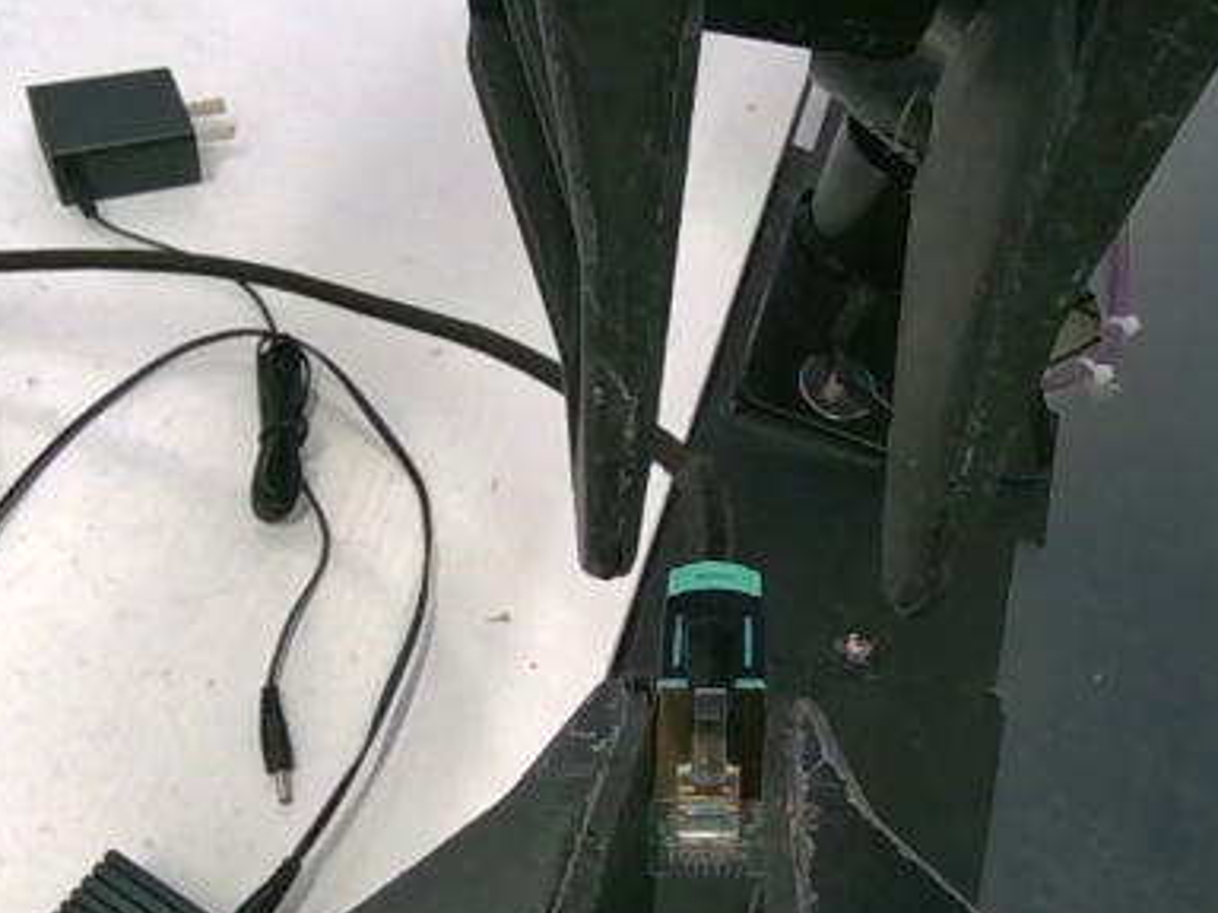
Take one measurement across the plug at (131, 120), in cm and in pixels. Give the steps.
True size ~ 4.1 cm
Opposite edges: (119, 73), (149, 187)
Size in the image = sqrt((149 - 119)**2 + (187 - 73)**2) = 118 px
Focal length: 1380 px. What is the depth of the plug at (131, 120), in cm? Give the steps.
Distance from the camera = focal length * true size / size in the image = 1380 * 4.1 / 118 = 47.9 cm
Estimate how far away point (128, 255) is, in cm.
46.9
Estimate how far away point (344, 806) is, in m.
0.403
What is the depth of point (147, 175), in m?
0.480
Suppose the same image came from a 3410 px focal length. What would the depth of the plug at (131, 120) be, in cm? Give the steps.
Distance from the camera = focal length * true size / size in the image = 3410 * 4.1 / 118 = 118.5 cm
